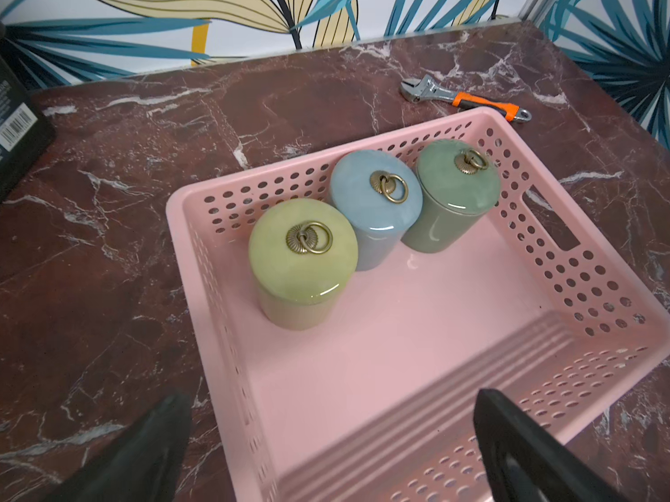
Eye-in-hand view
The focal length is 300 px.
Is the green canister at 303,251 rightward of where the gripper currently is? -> no
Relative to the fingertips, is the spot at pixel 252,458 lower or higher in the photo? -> In the photo, the spot at pixel 252,458 appears lower than the fingertips.
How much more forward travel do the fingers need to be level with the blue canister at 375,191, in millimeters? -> 165 mm.
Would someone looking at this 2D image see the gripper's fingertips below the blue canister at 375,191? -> Yes.
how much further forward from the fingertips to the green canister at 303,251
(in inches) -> 4.5 in along the approach axis.
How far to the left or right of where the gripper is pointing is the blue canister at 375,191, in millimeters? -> For the blue canister at 375,191: 35 mm right.
